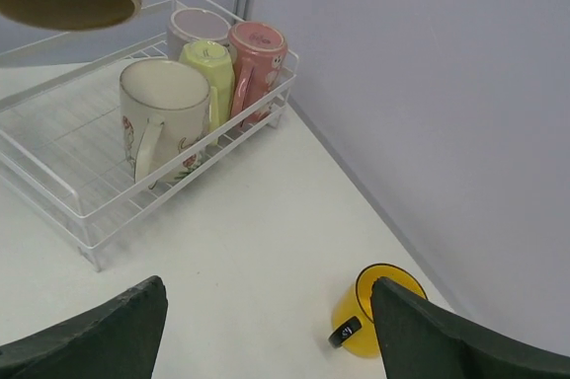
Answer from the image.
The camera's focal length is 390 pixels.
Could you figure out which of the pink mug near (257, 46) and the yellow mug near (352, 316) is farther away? pink mug
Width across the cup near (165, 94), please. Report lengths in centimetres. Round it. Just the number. 10
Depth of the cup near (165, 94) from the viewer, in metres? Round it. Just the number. 0.42
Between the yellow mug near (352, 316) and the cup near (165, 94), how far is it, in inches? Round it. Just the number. 13
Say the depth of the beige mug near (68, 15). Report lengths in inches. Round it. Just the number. 10
